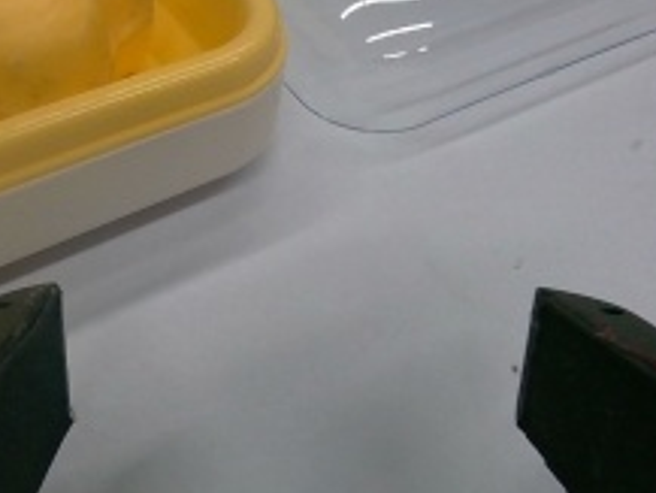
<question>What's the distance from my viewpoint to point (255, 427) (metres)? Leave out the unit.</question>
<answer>0.117</answer>
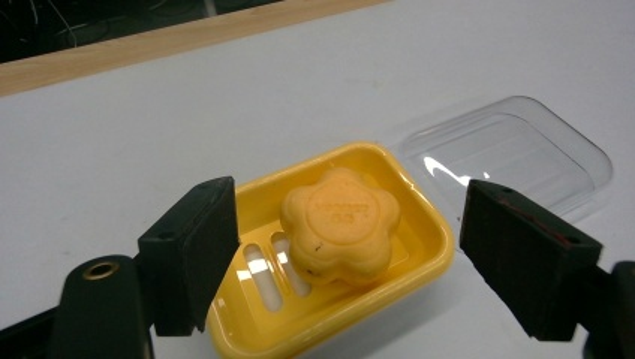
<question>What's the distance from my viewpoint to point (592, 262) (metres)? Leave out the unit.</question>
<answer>0.064</answer>
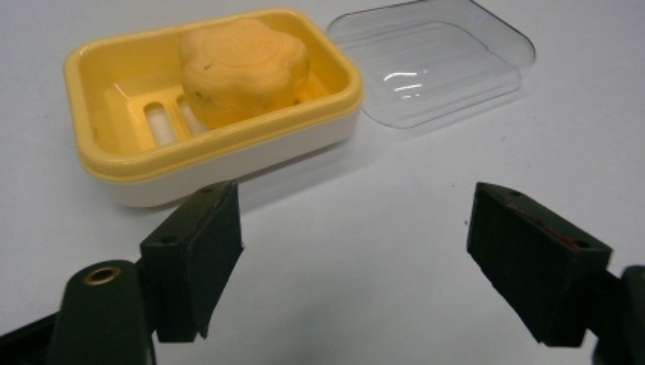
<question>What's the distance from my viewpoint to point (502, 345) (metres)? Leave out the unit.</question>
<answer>0.129</answer>
